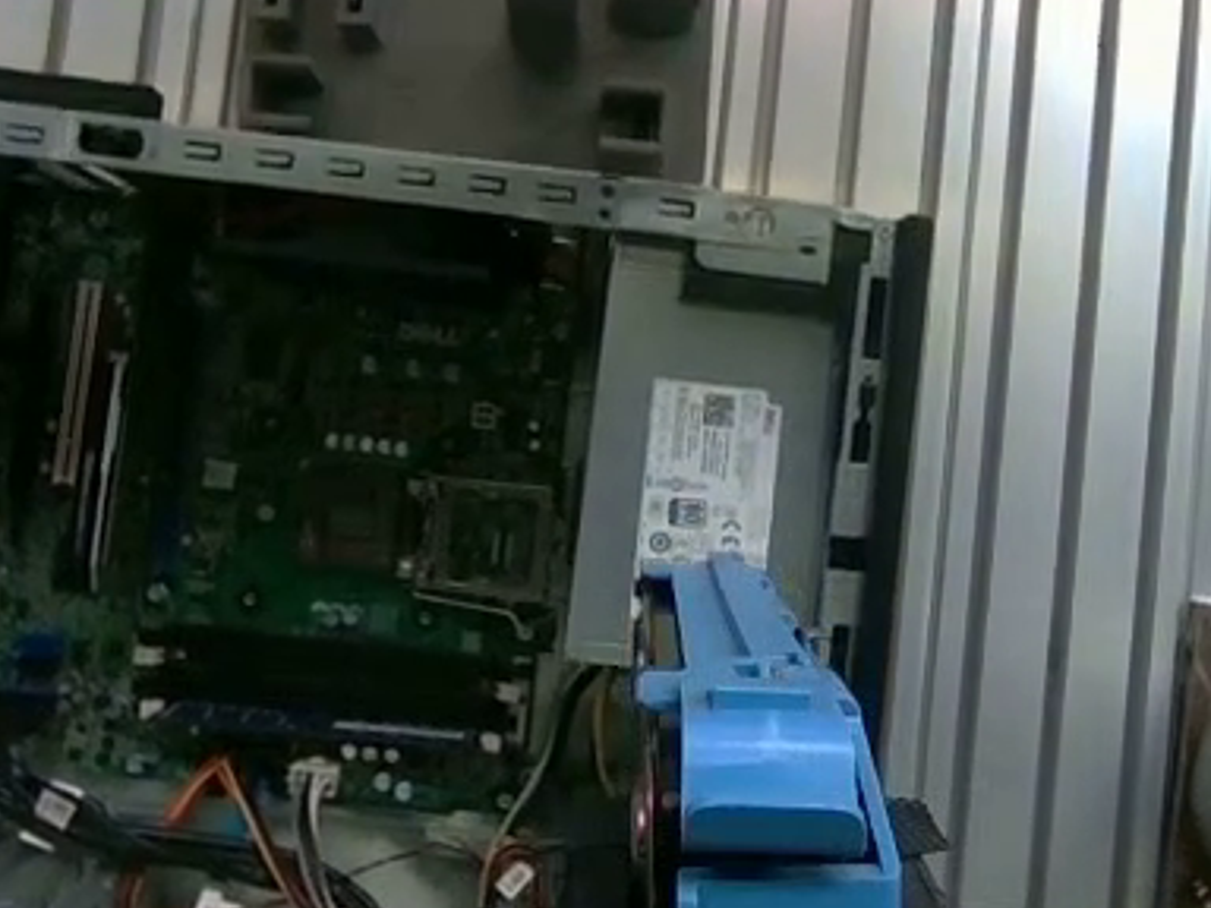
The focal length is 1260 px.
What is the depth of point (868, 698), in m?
0.395
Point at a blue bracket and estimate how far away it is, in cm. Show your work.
Position in the image: (789, 859)
Endpoints: (681, 850), (892, 829)
Apparent size = √((892 - 681)² + (850 - 829)²) = 212 px
True size ≈ 2.1 cm
Depth = focal length · true size / apparent size = 1260 · 2.1 / 212 = 12.5 cm
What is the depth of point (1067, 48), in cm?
59.1
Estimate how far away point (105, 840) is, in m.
0.459
